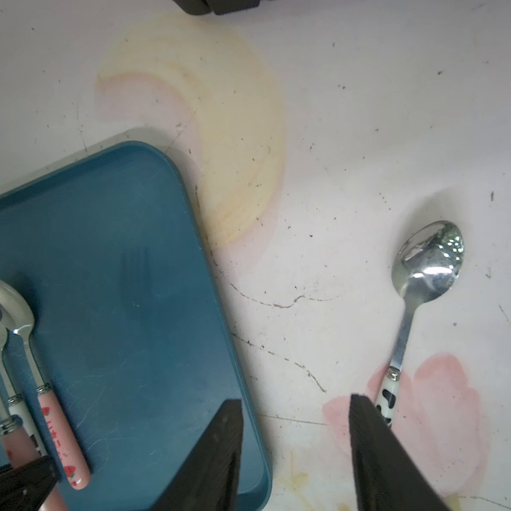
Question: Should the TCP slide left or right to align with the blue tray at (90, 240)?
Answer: left

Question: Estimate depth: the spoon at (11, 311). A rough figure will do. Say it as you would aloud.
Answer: twenty-three centimetres

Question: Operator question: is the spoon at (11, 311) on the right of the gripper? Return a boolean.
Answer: false

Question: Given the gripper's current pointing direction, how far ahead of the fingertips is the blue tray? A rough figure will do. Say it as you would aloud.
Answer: thirteen centimetres

